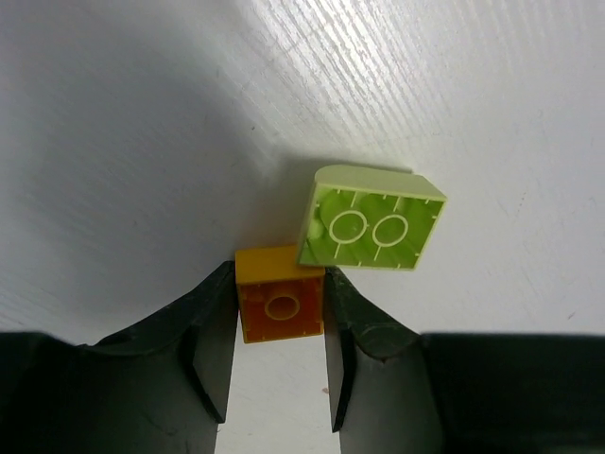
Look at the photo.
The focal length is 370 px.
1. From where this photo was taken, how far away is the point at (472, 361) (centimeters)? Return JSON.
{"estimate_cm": 3.2}
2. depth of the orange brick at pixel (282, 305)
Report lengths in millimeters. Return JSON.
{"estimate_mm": 139}
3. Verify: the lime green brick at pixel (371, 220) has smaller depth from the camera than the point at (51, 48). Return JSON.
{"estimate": false}
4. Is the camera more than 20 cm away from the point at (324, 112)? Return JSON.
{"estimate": false}
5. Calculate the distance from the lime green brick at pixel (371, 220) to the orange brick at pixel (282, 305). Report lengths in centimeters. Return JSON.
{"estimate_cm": 4.5}
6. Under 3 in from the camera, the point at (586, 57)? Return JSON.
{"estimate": false}
